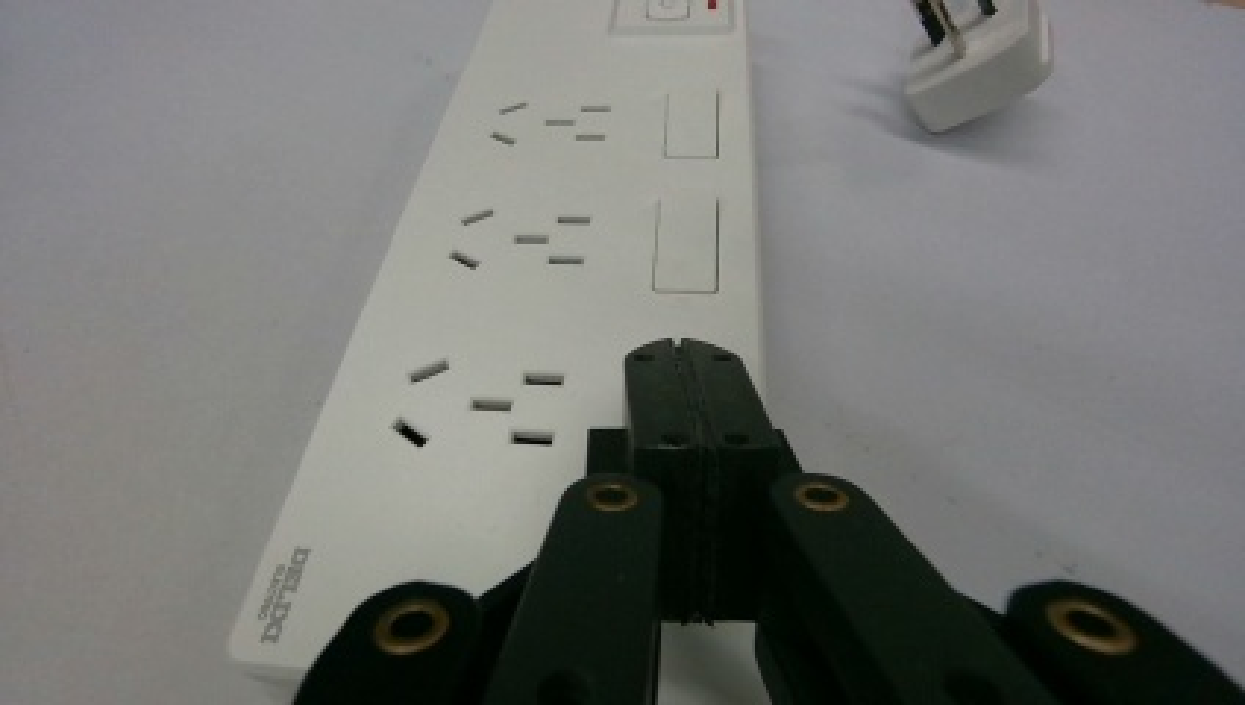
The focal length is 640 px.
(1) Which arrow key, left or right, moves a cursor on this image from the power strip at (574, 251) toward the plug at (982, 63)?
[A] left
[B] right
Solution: [B] right
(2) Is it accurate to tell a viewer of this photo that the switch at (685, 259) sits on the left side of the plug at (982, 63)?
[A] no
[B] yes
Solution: [B] yes
